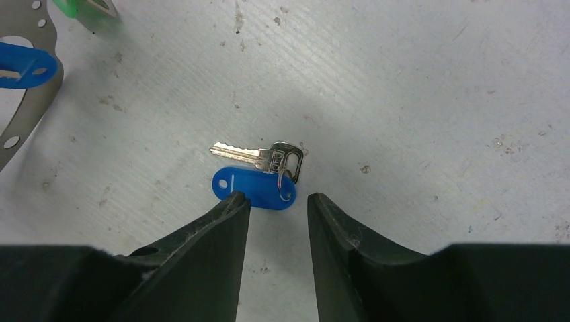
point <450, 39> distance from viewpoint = 15.1 centimetres
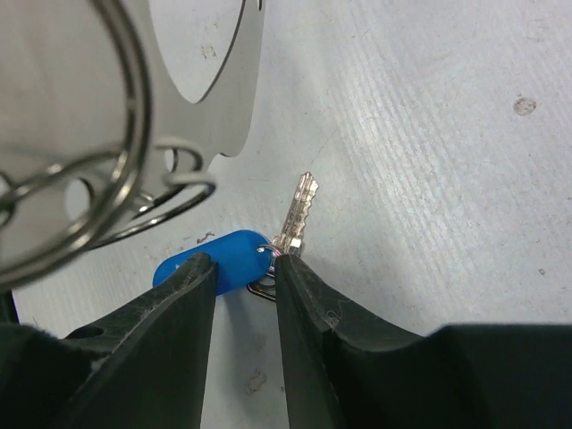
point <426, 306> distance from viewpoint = 14.6 centimetres
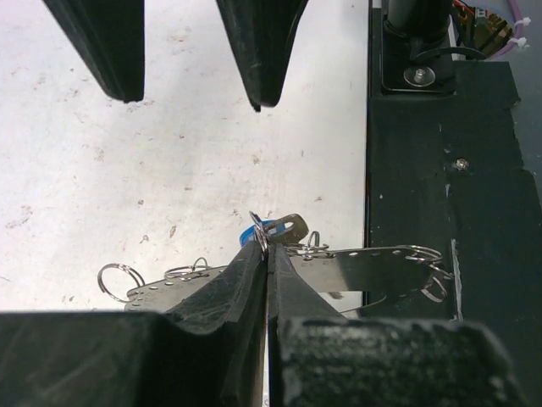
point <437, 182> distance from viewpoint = 30.3 centimetres
